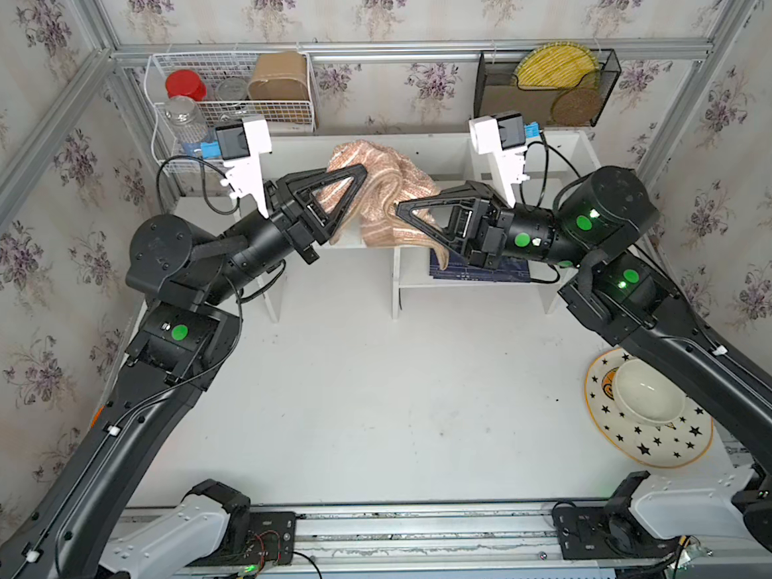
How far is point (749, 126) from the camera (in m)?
0.933
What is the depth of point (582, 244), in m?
0.462
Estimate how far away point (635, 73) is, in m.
1.039
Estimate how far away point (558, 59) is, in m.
0.953
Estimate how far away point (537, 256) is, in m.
0.494
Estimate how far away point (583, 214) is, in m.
0.437
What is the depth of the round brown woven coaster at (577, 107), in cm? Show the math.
Opposite edges: (551, 107), (603, 107)
True size ≈ 10.6 cm
Apparent size = 603 − 551 = 52 px
Focal length ≈ 480 px
Depth = focal length × true size / apparent size = 480 × 10.6 / 52 = 97.8 cm
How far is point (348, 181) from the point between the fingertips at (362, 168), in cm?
2.1
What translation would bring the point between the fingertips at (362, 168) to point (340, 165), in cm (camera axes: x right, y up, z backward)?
-2.1, 0.1, 1.0
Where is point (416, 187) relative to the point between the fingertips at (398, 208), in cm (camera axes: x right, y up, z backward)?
1.8, 2.1, 0.1
